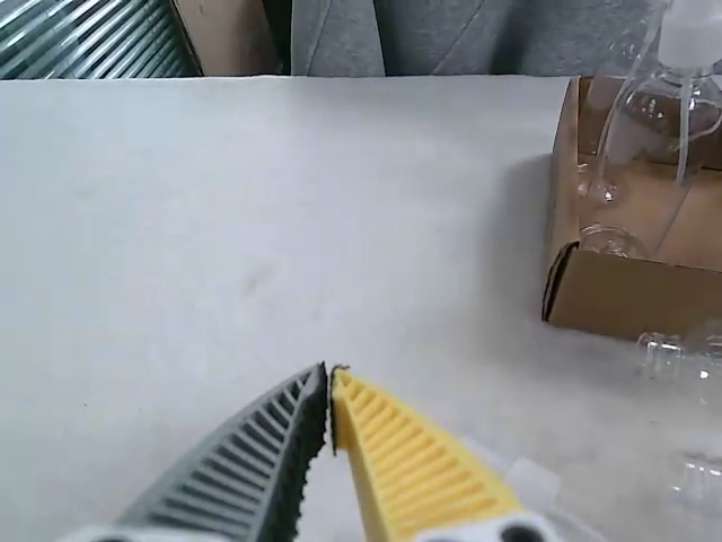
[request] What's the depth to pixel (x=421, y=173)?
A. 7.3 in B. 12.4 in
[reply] B.
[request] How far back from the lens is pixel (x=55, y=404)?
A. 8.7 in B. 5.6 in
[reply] A.
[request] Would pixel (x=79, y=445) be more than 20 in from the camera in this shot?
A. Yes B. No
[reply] B.
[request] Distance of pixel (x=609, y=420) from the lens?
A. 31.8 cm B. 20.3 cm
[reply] B.
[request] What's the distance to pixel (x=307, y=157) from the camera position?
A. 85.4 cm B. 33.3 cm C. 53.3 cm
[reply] B.
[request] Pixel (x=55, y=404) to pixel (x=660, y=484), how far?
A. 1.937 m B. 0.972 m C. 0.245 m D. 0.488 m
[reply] C.
